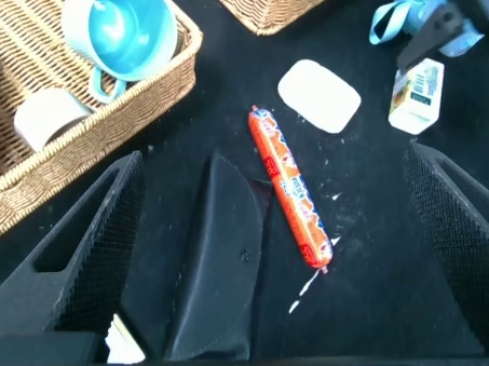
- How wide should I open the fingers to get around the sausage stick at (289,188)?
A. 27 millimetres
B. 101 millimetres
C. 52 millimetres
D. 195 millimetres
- A
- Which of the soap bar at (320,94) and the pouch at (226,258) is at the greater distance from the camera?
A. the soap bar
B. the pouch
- A
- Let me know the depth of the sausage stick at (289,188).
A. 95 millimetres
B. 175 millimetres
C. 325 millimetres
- C
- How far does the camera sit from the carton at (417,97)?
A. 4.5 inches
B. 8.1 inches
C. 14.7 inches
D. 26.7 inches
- C
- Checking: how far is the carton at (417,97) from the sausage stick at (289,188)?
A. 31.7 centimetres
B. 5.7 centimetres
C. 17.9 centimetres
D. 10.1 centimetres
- C
